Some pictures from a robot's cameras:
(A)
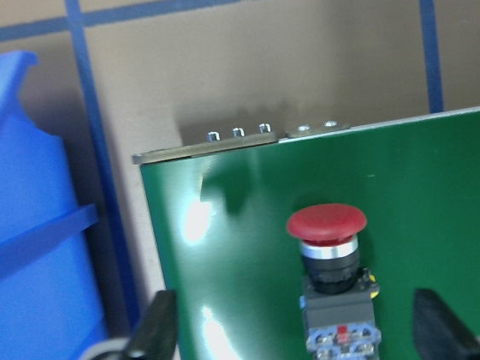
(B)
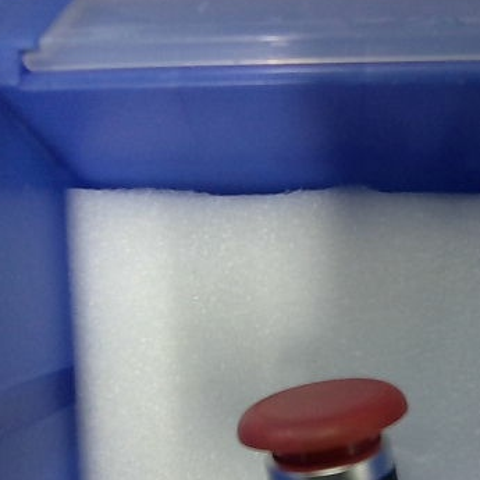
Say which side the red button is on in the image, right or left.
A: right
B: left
A
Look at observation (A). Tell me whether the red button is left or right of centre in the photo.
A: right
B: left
A
